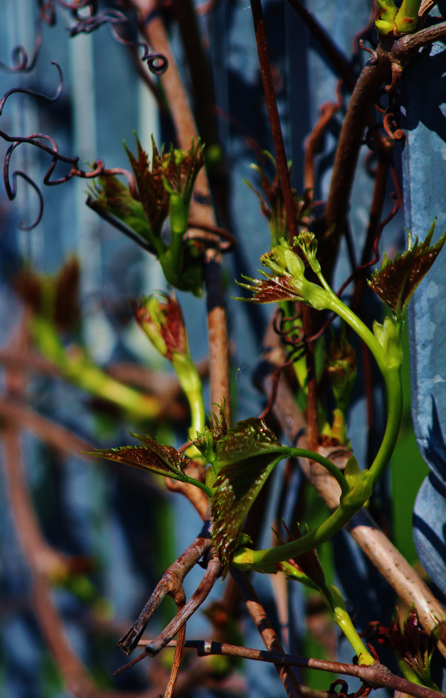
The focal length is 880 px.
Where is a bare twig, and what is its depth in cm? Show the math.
Position in the image: (167, 587)
Endpoints: (123, 650), (208, 525)
Apparent span = √((208 − 123)² + (650 − 525)²) = 151 px
True span ≈ 3.1 cm
Distance from the camera = focal length × true span ÷ apparent span = 880 × 3.1 ÷ 151 = 18.1 cm
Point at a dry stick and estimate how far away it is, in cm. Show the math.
Position in the image: (353, 141)
Endpoints: (333, 251), (378, 46)
Apparent span = √((378 − 333)² + (251 − 46)²) = 210 px
True span ≈ 5.2 cm
Distance from the camera = focal length × true span ÷ apparent span = 880 × 5.2 ÷ 210 = 21.8 cm
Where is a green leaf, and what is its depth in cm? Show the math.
Position in the image: (240, 479)
Endpoints: (225, 574), (258, 419)
Apparent span = √((258 − 225)² + (574 − 419)²) = 158 px
True span ≈ 3.2 cm
Distance from the camera = focal length × true span ÷ apparent span = 880 × 3.2 ÷ 158 = 17.8 cm
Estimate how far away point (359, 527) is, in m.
0.213
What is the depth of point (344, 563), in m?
0.263
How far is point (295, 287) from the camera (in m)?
0.189
